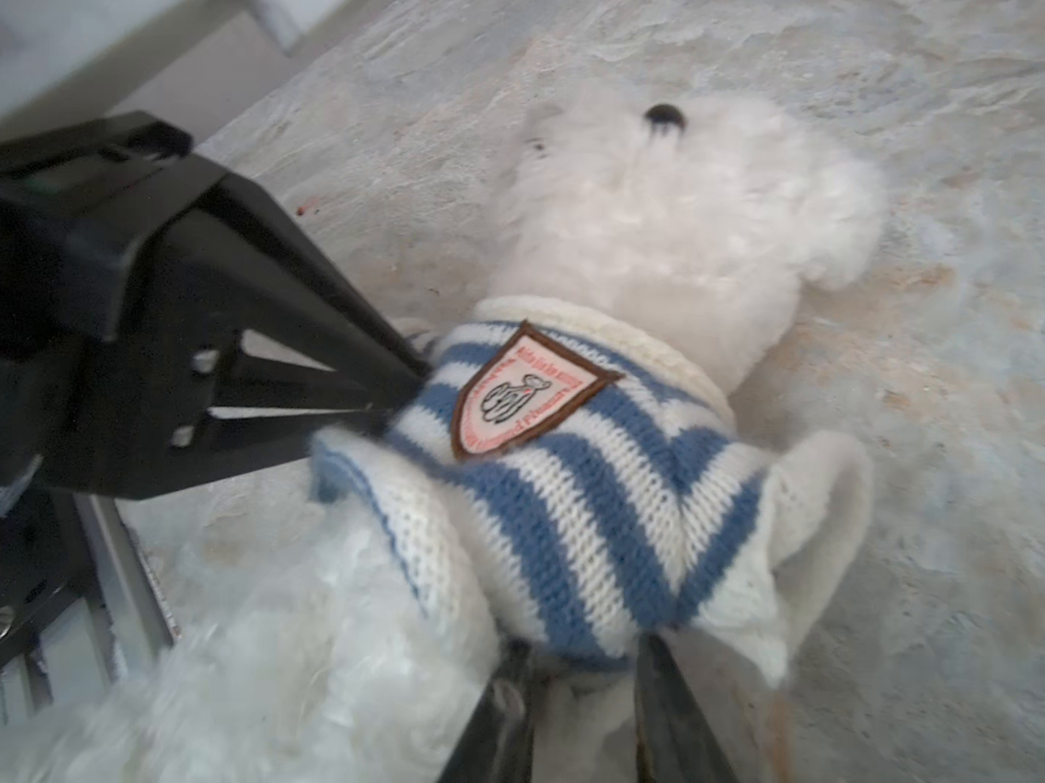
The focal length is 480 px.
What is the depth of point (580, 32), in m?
0.386
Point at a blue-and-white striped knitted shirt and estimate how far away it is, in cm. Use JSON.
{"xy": [603, 520], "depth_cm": 8.8}
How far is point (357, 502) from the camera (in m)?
0.099
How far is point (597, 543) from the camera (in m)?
0.086
